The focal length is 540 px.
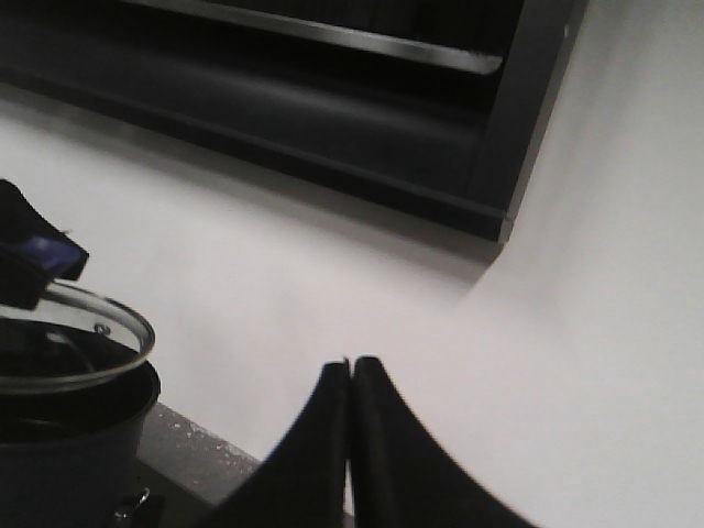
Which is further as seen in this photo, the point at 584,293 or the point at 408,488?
the point at 584,293

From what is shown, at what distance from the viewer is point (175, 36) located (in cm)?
56.5

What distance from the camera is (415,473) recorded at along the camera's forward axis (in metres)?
0.07

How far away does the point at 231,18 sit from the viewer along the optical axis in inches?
20.24

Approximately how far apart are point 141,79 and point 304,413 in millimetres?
575

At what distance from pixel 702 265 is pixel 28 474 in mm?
461

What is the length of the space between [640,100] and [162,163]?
0.48 meters

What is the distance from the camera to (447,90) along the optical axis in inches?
17.93

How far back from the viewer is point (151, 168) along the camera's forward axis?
2.060 ft

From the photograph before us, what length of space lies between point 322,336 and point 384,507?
485mm

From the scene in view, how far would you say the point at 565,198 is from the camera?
445 millimetres

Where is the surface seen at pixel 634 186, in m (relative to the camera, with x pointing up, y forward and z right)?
(0.050, 0.423, 0.221)

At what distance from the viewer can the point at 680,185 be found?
0.41 m

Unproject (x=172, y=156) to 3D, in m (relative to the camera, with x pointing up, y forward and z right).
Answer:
(0.107, 0.615, -0.200)

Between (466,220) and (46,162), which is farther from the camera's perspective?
(46,162)

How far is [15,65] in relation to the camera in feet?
2.14

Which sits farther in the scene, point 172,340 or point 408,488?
point 172,340
